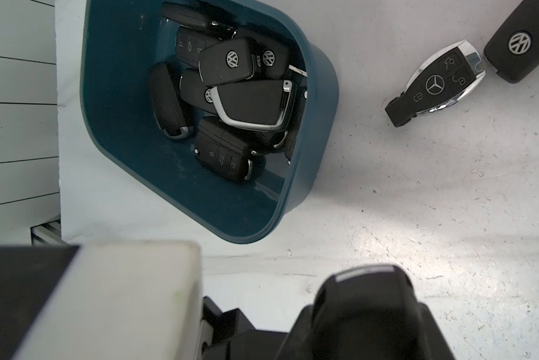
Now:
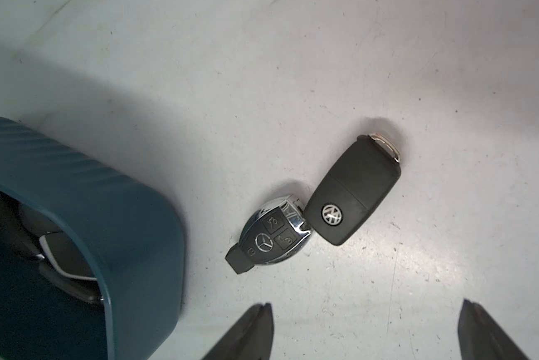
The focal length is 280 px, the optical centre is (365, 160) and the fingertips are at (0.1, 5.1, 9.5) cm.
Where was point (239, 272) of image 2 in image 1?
[395, 127]
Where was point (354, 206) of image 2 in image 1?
out of view
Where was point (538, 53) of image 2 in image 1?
out of view
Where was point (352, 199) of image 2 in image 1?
out of view
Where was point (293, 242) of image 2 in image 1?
[467, 82]
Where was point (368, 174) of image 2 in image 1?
out of view
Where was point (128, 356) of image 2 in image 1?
[299, 178]
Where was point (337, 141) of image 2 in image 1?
out of view
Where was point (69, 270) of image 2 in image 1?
[234, 119]
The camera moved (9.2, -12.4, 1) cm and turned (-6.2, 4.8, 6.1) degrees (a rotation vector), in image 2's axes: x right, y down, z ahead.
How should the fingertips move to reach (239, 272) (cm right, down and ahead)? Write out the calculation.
Same point in image 1: (395, 127)
Lens distortion: small
With the camera's turn undone = (395, 127) rotated by (6.2, -4.8, -6.1) degrees = (366, 94)
Parallax in y = 94 - 272 = -178 px
Pixels from centre = 94 - 160 = -66 px
Depth = (focal length × move down - pixels from centre × move ahead) / parallax = (280 × (-12.4) - (-66) × 1) / (-178) = (-3472 - (-66)) / (-178) = -3406 / (-178) = 19.1 cm
Right of the camera ≈ -8.6 cm
Down from the camera ≈ 7.1 cm
From the fingertips = (right, down, depth) - fingertips = (-8.6, 7.1, 19.1) - (0.1, 5.1, 9.5) = (-8.7, 2.0, 9.6) cm
Would closing now pinch that exact spot? no
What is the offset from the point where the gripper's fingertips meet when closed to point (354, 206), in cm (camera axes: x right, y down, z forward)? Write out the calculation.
Same point in image 1: out of view, so can't triangulate
Depth by eye ≈ 15.8 cm
Right of the camera ≈ -0.6 cm
Down from the camera ≈ 2.4 cm
From the fingertips = (right, down, depth) - fingertips = (-0.6, 2.4, 15.8) - (0.1, 5.1, 9.5) = (-0.7, -2.7, 6.3) cm
Would closing now pinch that exact spot? no
